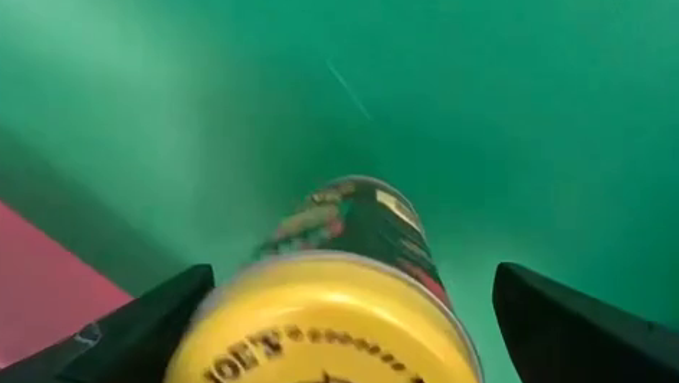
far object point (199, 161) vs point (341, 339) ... point (199, 161)
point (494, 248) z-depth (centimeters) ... 17.2
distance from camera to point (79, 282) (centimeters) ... 16.3
